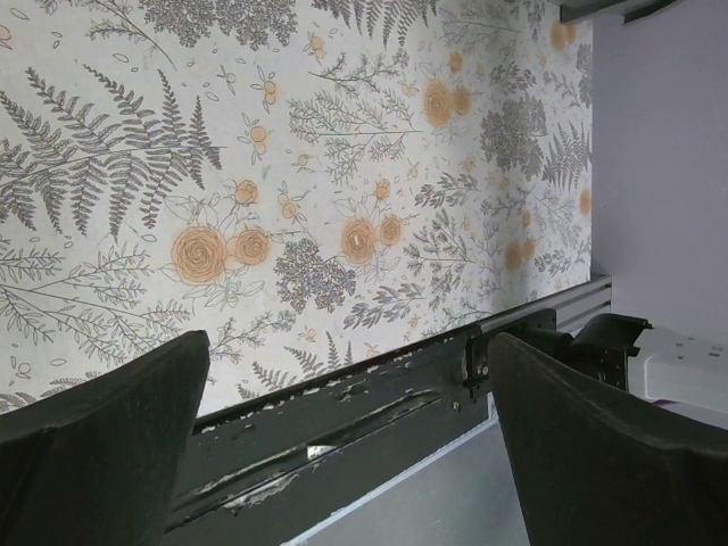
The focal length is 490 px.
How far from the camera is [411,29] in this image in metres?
0.459

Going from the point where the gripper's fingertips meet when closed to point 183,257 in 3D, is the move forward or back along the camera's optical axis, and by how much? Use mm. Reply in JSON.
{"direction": "forward", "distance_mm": 176}

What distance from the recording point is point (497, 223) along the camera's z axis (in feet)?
1.906

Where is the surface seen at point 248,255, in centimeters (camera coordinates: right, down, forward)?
(-8.5, -1.3, 35.9)

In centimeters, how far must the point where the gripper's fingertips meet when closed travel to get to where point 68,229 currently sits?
21.5

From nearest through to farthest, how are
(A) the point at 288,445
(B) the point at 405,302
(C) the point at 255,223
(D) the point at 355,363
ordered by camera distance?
(C) the point at 255,223 → (A) the point at 288,445 → (D) the point at 355,363 → (B) the point at 405,302

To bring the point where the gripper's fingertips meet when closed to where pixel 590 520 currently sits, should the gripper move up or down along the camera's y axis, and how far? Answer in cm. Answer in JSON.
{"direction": "down", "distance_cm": 2.4}

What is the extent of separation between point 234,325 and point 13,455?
29.4cm

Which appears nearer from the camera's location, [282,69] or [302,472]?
[282,69]

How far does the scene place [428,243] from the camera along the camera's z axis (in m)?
0.498

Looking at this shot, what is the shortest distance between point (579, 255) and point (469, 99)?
342 mm

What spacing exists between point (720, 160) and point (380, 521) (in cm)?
66.3

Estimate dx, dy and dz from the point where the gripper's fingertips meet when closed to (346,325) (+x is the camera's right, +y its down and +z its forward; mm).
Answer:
(-11, 26, 280)

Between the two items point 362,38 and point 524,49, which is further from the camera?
point 524,49

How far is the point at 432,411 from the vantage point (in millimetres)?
514

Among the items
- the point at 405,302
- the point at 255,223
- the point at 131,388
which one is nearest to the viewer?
the point at 131,388

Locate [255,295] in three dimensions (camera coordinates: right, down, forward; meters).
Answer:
(-0.081, 0.017, 0.365)

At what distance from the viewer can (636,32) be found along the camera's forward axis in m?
0.735

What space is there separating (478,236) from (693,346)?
0.235 meters

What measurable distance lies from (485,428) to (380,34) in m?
0.447

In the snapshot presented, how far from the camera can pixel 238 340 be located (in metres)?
0.357

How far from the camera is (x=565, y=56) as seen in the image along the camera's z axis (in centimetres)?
67.1

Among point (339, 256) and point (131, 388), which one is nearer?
point (131, 388)

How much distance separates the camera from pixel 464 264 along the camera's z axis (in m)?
0.541

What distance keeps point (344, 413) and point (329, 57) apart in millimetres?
302

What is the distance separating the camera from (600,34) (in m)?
0.736

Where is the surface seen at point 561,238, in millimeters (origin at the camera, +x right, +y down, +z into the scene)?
(279, -49, 696)
